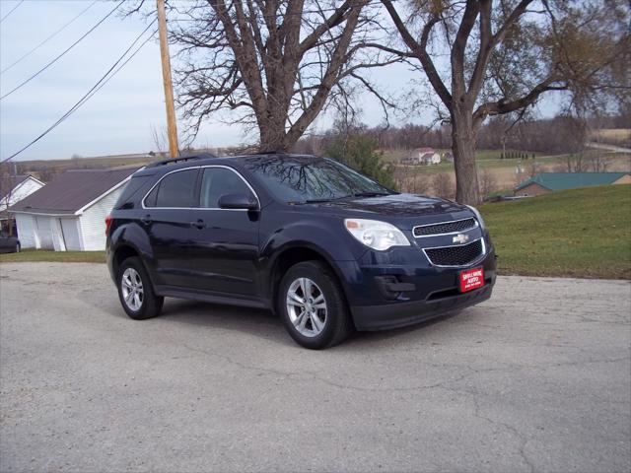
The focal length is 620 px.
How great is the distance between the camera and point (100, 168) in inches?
2082

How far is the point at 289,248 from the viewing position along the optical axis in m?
5.78

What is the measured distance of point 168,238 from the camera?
712 centimetres

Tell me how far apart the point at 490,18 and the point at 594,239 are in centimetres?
1488

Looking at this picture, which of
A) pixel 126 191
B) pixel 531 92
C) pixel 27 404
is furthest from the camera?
pixel 531 92

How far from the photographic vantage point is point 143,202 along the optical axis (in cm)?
775

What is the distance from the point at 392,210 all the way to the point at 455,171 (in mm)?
20439

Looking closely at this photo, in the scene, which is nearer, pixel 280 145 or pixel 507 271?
pixel 507 271

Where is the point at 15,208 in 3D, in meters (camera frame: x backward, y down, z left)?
(-49.03, -2.21, 23.59)

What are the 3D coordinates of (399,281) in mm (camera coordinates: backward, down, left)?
(-5227, 376, -706)

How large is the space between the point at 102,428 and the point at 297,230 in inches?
91.9

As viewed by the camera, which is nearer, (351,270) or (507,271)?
(351,270)

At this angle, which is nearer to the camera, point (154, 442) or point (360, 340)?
point (154, 442)

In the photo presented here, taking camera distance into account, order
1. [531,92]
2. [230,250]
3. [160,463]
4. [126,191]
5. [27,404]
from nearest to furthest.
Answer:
[160,463] → [27,404] → [230,250] → [126,191] → [531,92]

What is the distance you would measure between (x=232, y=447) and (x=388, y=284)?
196 centimetres

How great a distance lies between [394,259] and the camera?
5238mm

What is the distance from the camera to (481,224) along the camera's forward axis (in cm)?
617

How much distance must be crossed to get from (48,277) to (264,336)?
8633 mm

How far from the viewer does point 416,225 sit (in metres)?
5.40

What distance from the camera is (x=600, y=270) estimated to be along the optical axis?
8266 mm

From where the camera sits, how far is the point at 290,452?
378 cm

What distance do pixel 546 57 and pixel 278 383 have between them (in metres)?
22.9

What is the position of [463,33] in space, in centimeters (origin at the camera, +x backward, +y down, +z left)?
(-2408, -786, -573)
